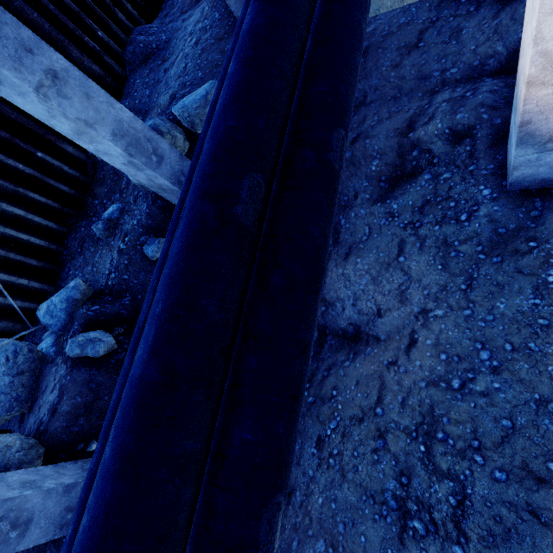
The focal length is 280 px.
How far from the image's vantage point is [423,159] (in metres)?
3.99

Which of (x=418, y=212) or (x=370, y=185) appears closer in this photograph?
(x=418, y=212)

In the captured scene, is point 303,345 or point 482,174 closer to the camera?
point 303,345

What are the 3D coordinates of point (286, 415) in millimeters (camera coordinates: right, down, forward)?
(76, 1062, 2117)

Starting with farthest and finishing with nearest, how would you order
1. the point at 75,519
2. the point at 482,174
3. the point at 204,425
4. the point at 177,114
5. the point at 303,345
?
the point at 177,114 > the point at 482,174 > the point at 75,519 > the point at 303,345 > the point at 204,425

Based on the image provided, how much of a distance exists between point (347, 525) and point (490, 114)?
495cm

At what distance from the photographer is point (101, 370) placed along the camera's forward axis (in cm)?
484

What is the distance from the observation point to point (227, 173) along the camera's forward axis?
2.18m

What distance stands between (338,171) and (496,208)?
1.92 metres

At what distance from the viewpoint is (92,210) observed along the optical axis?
7.20m

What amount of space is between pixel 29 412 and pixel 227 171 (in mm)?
5883

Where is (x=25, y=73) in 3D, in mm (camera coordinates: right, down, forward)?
(-2816, -2273, 3102)

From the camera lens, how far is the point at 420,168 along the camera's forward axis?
4.04 m

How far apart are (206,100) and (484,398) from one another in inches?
254

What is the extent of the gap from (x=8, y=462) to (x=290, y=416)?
463 cm

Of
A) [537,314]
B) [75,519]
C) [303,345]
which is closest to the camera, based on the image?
[303,345]

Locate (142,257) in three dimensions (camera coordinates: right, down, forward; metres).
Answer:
(-2.79, -0.39, 5.74)

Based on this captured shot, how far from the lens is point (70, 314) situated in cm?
533

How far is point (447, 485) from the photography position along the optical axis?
88.0 inches

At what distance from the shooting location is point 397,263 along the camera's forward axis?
12.5ft

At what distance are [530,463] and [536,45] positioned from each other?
2862 millimetres

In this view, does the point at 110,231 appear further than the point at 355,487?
Yes

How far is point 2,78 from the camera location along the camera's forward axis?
309 cm
